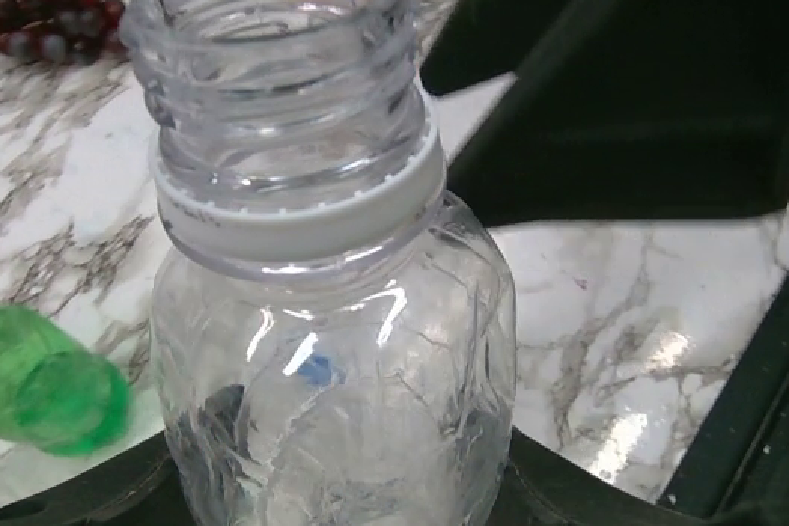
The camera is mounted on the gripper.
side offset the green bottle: 15 cm left
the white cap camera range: 8 cm
